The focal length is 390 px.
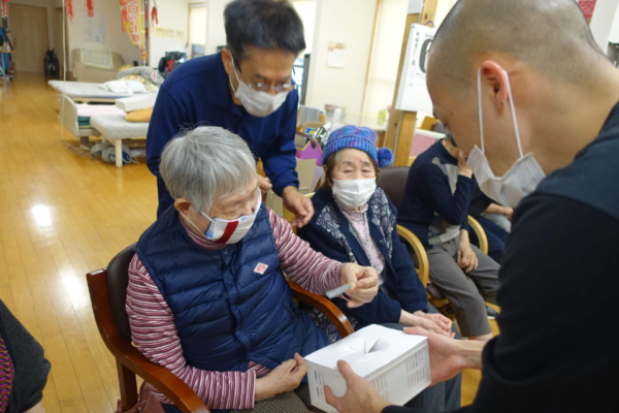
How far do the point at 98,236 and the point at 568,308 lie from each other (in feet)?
11.7

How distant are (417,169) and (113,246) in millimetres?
2492

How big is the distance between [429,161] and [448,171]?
4.6 inches

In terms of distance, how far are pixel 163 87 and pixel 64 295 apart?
68.9 inches

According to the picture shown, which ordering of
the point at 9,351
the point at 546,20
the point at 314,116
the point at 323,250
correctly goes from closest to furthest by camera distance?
the point at 546,20, the point at 9,351, the point at 323,250, the point at 314,116

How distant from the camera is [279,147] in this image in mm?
1928

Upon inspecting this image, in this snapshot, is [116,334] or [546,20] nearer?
[546,20]

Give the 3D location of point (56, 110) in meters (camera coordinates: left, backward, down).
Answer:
(5.32, -8.24, -2.01)

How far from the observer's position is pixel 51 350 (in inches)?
82.3

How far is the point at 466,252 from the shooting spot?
7.58 ft

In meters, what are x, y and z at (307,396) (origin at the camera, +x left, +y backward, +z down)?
(0.01, -1.32, 0.64)

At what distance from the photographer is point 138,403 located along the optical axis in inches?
52.3

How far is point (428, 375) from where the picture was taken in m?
1.18

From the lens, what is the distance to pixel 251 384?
1204mm

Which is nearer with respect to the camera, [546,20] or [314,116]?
[546,20]

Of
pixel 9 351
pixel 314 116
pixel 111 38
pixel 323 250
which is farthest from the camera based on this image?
pixel 111 38

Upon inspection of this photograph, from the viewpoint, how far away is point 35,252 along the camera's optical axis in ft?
9.82

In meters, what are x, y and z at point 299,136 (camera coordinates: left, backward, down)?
(0.09, -3.44, -0.61)

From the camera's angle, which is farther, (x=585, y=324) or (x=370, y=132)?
(x=370, y=132)

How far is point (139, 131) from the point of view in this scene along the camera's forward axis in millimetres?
5250

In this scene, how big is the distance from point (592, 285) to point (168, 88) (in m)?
1.52

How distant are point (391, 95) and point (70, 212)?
5122 mm

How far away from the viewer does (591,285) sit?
0.49 metres
